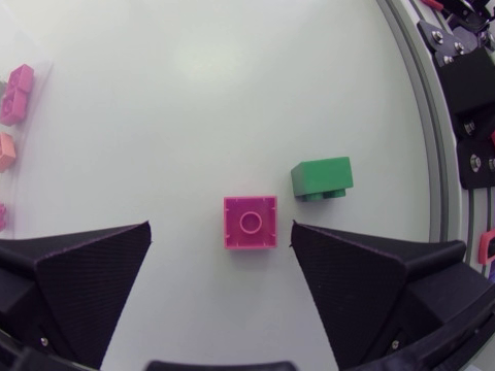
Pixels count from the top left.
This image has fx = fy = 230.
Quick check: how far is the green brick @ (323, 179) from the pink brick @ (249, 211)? Estimated: 48 mm.
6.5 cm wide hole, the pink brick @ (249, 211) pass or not Yes.
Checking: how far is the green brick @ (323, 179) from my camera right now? Roughly 125 mm from the viewpoint.
